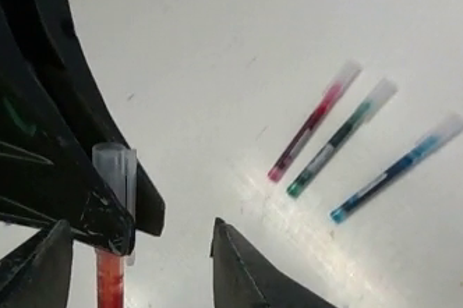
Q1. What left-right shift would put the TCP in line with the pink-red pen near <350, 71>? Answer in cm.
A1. Right: 19.2 cm.

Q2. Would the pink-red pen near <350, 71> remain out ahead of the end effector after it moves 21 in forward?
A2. No.

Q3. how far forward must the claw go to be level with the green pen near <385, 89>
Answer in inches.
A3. 12.1 in.

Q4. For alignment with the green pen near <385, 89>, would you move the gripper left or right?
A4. Right.

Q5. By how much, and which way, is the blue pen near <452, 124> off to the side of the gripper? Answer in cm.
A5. Right: 26.3 cm.

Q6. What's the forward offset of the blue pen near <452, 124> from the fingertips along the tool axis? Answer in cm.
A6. 25.7 cm.

